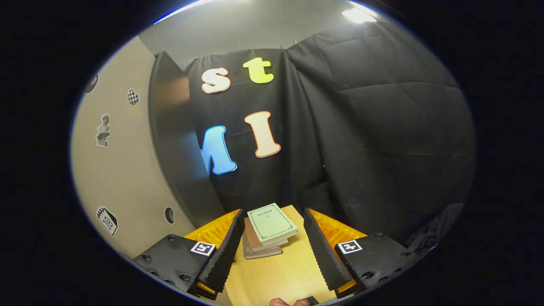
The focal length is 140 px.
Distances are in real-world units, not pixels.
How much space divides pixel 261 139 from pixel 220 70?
576mm

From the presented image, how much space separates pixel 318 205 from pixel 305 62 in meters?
1.119

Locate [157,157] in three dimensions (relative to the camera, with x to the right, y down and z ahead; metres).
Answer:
(-0.239, 0.004, 0.208)

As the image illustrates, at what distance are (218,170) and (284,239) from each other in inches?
20.16

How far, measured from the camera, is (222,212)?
558 mm

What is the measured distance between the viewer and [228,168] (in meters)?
0.724

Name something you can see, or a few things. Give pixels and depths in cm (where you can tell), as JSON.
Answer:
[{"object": "dark cabinet door", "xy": [170, 140], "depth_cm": 27.7}, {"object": "wooden table", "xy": [280, 272]}, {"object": "beige stickered panel", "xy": [114, 170]}]

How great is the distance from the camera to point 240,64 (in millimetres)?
680

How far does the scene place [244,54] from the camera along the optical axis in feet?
2.207

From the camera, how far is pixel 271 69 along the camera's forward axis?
0.755 m

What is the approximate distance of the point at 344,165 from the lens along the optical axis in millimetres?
719

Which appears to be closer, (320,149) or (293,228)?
(293,228)

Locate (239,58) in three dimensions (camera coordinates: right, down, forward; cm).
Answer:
(-22.6, -73.9, 66.9)

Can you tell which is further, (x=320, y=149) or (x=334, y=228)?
(x=320, y=149)

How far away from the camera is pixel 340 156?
72.9 centimetres

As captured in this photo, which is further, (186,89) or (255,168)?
(255,168)

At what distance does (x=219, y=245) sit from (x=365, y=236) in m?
0.102

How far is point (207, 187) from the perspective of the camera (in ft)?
1.601
